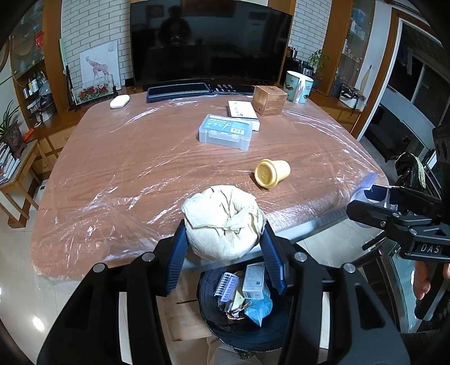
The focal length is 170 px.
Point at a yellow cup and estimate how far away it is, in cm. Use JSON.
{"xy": [271, 172], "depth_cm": 19.9}
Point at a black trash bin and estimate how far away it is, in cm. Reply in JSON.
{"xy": [213, 320], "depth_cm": 23.8}
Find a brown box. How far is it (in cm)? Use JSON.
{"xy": [269, 99], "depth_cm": 31.8}
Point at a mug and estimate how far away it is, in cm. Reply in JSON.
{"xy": [299, 86], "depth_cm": 39.5}
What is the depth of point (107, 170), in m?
0.213
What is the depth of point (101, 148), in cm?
24.3
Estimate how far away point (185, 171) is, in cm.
22.4
